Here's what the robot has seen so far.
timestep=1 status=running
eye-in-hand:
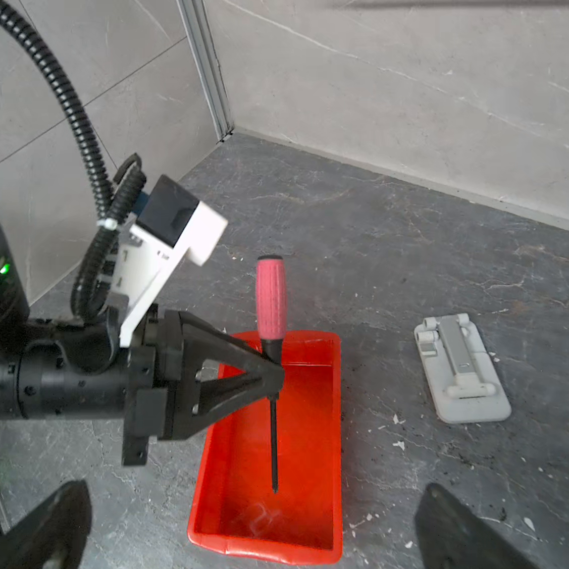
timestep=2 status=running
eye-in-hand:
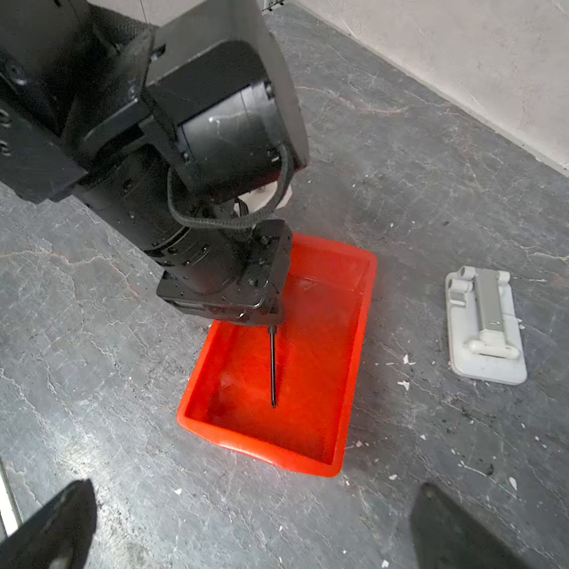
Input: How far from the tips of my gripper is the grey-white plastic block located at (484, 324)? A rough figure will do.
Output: roughly 32 cm
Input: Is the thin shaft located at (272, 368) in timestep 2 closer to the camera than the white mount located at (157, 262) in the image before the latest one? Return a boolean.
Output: false
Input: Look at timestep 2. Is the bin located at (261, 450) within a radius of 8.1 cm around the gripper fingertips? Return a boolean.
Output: false
